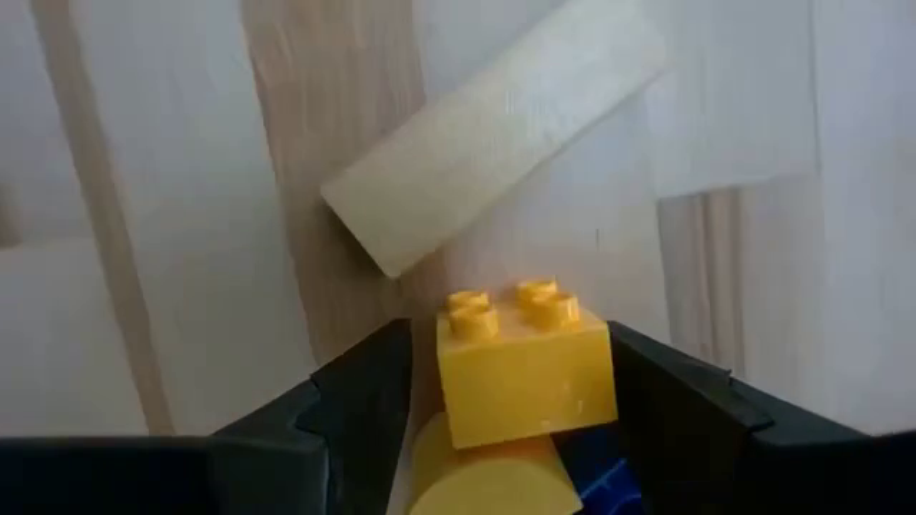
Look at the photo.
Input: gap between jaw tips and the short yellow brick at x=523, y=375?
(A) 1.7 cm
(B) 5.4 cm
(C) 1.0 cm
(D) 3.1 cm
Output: D
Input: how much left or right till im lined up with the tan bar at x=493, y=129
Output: left 0.5 cm
